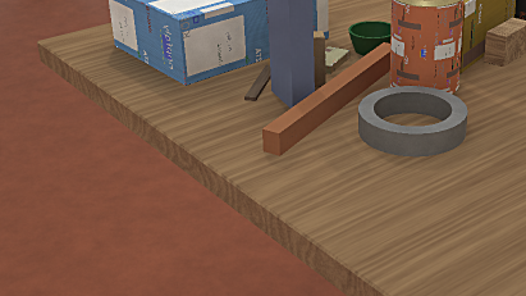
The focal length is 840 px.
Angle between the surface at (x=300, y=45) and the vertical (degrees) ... 0
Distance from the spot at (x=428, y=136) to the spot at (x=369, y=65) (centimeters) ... 16
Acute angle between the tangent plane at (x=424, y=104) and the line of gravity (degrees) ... 0
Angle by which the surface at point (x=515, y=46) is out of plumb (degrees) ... 0
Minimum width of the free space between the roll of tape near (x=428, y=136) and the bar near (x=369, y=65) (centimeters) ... 3
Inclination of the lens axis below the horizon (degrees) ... 29
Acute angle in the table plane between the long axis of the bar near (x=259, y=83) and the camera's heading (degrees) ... 17
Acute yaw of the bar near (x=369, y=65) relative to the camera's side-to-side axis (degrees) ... 56
